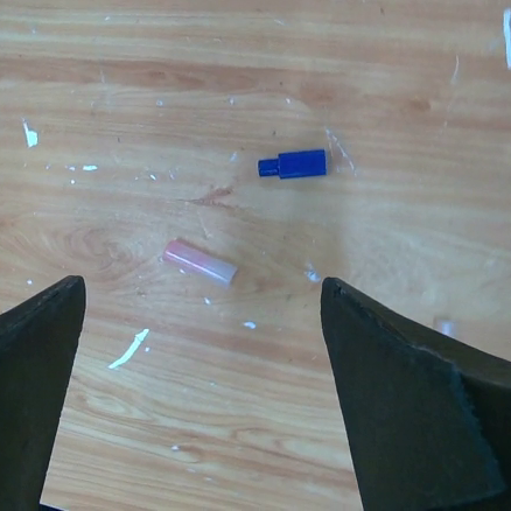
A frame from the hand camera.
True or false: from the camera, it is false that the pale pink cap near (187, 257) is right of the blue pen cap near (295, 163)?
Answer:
true
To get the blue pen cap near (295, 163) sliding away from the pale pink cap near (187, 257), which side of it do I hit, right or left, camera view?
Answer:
left
